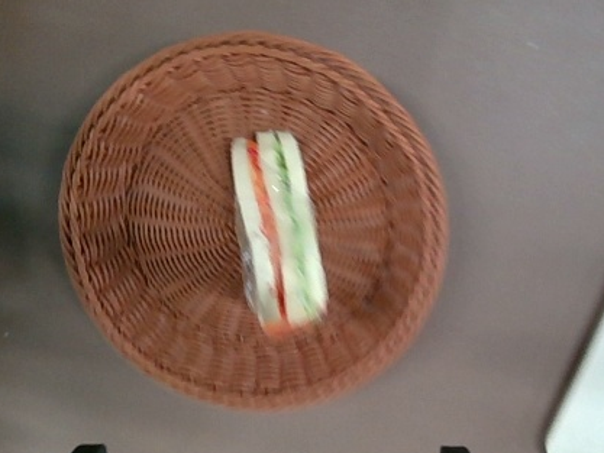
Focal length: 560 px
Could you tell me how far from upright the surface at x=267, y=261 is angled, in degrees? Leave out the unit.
55

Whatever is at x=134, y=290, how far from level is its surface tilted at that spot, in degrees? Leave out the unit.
57

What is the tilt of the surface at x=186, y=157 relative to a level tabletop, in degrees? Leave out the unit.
2

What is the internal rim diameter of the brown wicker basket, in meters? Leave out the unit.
0.277

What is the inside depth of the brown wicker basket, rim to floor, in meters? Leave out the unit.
0.046

